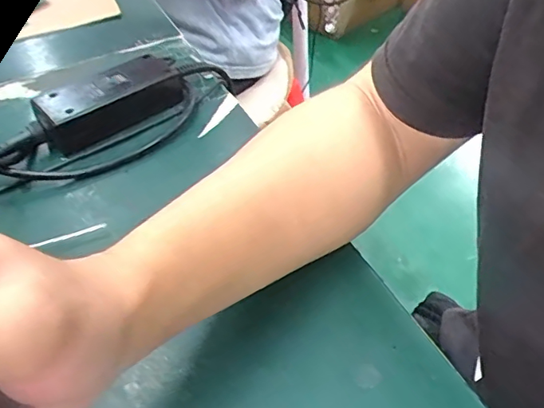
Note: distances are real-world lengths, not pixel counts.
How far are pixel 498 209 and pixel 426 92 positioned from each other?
8.0 cm

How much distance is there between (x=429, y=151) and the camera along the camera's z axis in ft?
1.117

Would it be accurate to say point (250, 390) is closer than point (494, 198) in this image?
Yes

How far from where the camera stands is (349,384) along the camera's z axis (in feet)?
0.876

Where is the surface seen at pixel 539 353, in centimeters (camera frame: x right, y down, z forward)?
(15.2, 8.5, 29.7)

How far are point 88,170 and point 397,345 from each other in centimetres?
26.0

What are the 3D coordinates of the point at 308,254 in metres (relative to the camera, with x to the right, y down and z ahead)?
(0.021, 0.029, 0.295)

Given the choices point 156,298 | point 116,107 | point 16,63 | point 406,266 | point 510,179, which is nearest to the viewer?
point 156,298

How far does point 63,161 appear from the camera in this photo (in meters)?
0.413

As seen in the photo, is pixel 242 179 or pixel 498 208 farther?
pixel 498 208

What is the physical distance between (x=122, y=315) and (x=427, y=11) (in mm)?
231

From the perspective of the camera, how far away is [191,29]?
814 mm

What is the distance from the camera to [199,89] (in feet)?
1.563

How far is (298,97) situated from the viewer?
39.65 inches

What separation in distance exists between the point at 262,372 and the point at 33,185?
0.777ft

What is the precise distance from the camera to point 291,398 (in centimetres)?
26.3

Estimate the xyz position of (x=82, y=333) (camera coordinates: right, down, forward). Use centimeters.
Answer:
(-5.7, 3.9, 15.7)

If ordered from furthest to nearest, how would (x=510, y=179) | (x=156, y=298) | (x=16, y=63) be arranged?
(x=16, y=63), (x=510, y=179), (x=156, y=298)

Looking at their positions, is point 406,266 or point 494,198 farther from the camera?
point 406,266

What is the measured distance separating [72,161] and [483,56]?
306 mm

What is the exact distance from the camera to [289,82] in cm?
97.4

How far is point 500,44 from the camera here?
0.848ft

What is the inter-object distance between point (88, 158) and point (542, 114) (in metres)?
0.320
